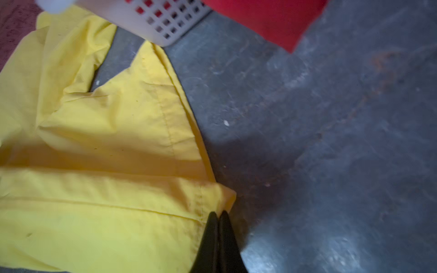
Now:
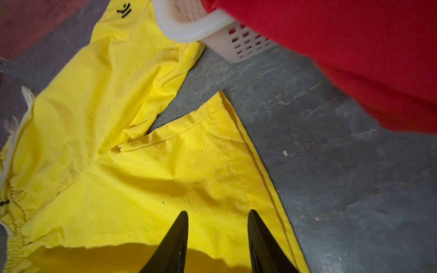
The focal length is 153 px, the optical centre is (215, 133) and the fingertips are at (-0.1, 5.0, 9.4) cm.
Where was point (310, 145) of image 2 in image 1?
[248, 108]
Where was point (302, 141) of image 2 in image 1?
[241, 106]
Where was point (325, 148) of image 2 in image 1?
[263, 106]
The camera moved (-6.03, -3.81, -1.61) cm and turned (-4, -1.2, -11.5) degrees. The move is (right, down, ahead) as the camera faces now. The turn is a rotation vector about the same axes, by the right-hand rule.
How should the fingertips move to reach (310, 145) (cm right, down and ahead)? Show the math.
Match in image 1: (248, 108)
Lens distortion: small
With the camera's turn undone = (248, 108) rotated by (4, 1.2, 11.5) degrees = (257, 104)
Parallax in x = 257 - 310 = -53 px
Pixels from centre = 257 - 215 = 42 px
Depth = (focal length · move right - pixels from centre · move ahead) / parallax = (153 · (-6.03) - 42 · (-1.61)) / (-53) = (-922.59 - (-67.62)) / (-53) = -854.97 / (-53) = 16.1 cm
Right of the camera = (x - centre x) · depth / focal length = (310 - 215) · 16.1 / 153 = 10.0 cm
Down from the camera = (y - centre y) · depth / focal length = (145 - 133) · 16.1 / 153 = 1.3 cm
Offset = (right, down, depth) - fingertips = (10.0, 1.3, 16.1) - (-0.1, 5.0, 9.4) = (10.1, -3.7, 6.7) cm
Between the fingers? no
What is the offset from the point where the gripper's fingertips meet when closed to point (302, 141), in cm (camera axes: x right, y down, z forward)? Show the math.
Match in image 1: (241, 106)
Lens distortion: small
With the camera's turn undone = (241, 106) rotated by (4, 1.2, 11.5) degrees = (251, 101)
Parallax in x = 251 - 302 = -51 px
Pixels from centre = 251 - 215 = 36 px
Depth = (focal length · move right - pixels from centre · move ahead) / parallax = (153 · (-6.03) - 36 · (-1.61)) / (-51) = (-922.59 - (-57.96)) / (-51) = -864.63 / (-51) = 17.0 cm
Right of the camera = (x - centre x) · depth / focal length = (302 - 215) · 17.0 / 153 = 9.7 cm
Down from the camera = (y - centre y) · depth / focal length = (141 - 133) · 17.0 / 153 = 0.9 cm
Offset = (right, down, depth) - fingertips = (9.7, 0.9, 17.0) - (-0.1, 5.0, 9.4) = (9.8, -4.1, 7.6) cm
Between the fingers? no
